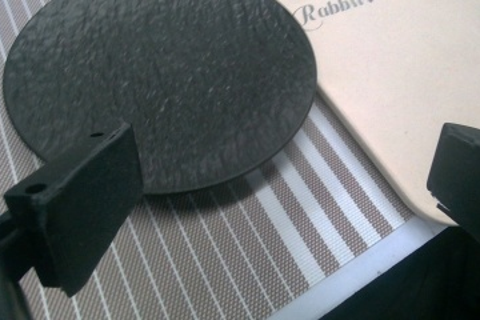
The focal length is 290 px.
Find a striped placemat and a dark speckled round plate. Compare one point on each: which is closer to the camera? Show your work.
Striped placemat: at (220, 251), depth ≈ 16.9 cm
Dark speckled round plate: at (191, 68), depth ≈ 21.5 cm
Comparison: 16.9 < 21.5
Answer: striped placemat
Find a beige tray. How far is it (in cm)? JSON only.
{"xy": [430, 63], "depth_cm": 25.8}
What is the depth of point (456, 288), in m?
0.177
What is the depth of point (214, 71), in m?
0.215
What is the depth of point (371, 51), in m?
0.256
